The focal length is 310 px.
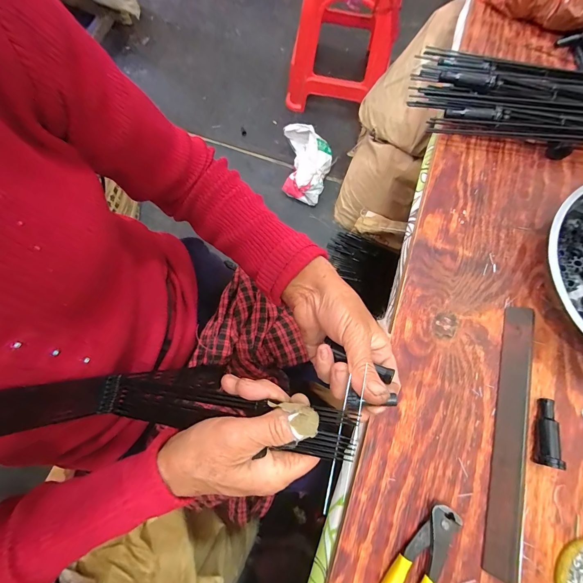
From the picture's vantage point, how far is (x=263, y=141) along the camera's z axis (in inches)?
51.35

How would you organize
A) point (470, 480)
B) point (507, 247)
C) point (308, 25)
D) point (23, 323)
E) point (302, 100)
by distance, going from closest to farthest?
point (23, 323), point (470, 480), point (507, 247), point (308, 25), point (302, 100)

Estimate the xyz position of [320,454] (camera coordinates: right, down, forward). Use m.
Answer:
(0.022, 0.121, 0.231)

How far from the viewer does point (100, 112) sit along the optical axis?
0.22 metres

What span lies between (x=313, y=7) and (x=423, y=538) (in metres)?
1.39

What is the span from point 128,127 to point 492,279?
41.8 cm

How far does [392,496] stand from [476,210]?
354 mm

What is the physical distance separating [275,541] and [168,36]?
207.9 centimetres

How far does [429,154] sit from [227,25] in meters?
1.63

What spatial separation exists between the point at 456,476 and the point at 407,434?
0.203ft

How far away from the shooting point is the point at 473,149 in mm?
429

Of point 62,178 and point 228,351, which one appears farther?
point 228,351

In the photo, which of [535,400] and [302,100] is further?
[302,100]

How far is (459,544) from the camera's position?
0.30 m

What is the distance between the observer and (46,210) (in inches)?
7.69

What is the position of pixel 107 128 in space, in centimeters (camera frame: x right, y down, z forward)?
(-13.9, -12.4, 23.5)

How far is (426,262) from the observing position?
38.3 centimetres

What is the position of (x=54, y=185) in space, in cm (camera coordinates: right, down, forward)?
(-15.3, -6.8, 20.1)

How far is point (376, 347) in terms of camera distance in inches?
11.10

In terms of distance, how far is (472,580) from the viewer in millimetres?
298

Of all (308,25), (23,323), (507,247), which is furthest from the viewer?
(308,25)

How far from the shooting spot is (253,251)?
0.33 metres

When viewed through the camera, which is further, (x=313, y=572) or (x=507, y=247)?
(x=507, y=247)
